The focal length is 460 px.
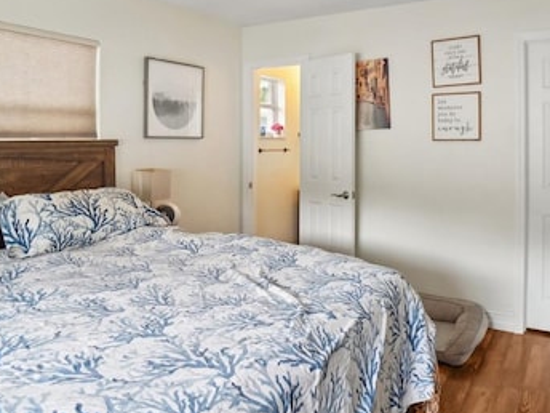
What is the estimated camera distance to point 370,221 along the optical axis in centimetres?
375

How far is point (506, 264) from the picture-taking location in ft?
10.4

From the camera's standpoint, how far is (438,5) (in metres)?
3.21

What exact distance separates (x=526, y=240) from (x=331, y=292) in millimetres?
2093

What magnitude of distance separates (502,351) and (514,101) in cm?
165

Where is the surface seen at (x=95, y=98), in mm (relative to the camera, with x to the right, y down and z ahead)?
(-1179, -729, 3169)

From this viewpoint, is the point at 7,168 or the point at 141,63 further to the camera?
the point at 141,63

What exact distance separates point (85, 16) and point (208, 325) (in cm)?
249

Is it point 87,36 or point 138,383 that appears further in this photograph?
point 87,36

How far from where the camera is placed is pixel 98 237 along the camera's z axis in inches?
101

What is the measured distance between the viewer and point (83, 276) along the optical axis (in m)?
1.95

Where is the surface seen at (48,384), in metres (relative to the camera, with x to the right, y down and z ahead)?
(-0.47, 0.37, 1.09)

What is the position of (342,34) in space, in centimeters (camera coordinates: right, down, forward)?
(57, -142, 367)

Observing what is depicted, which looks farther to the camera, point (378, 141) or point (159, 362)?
point (378, 141)

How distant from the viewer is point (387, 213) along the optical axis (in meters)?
3.65

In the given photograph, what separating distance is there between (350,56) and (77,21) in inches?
75.6

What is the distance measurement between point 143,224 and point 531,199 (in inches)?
99.8

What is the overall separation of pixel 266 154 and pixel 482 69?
2.19 metres

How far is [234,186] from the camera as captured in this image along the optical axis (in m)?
4.31

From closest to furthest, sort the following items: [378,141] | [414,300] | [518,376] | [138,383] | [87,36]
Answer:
[138,383], [414,300], [518,376], [87,36], [378,141]

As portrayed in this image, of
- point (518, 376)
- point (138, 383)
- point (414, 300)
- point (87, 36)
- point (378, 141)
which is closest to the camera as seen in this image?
point (138, 383)

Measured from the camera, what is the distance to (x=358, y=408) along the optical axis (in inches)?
58.8

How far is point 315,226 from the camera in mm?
3952
